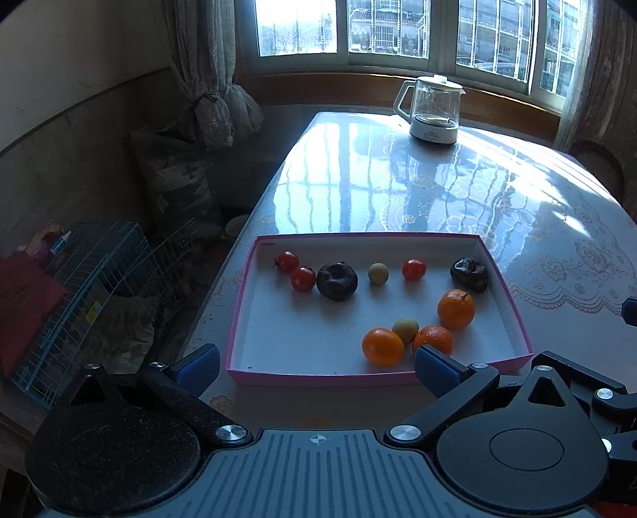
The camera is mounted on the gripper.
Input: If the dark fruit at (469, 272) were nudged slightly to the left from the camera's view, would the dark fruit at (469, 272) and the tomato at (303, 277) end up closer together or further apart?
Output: Closer together.
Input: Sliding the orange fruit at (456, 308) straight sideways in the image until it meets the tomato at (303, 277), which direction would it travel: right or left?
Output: Left.
